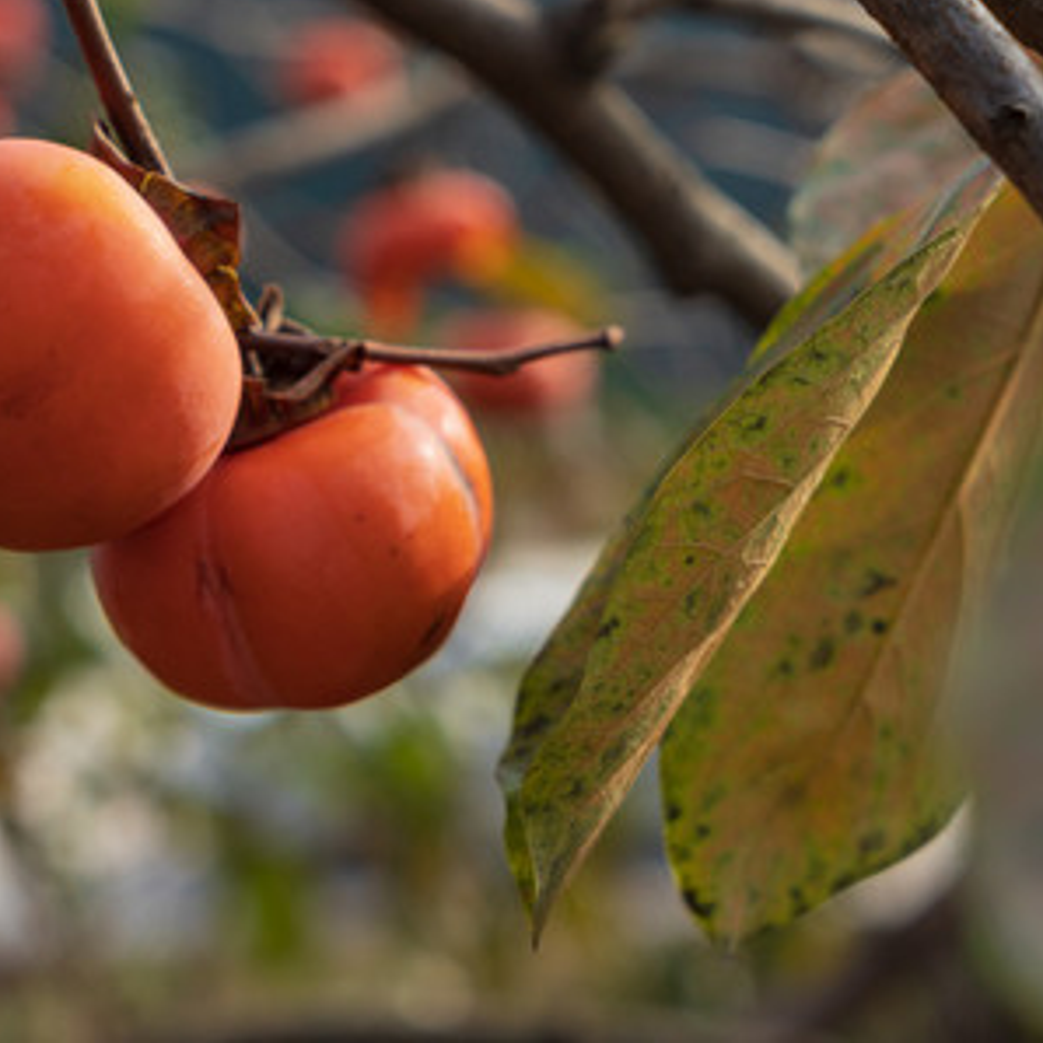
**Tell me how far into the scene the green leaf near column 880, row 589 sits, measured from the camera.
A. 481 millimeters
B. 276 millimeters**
A

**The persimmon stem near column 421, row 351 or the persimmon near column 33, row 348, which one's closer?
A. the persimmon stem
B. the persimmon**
B

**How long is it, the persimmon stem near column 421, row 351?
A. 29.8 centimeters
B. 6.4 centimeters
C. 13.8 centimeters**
B

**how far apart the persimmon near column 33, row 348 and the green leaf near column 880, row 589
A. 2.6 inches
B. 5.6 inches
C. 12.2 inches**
B

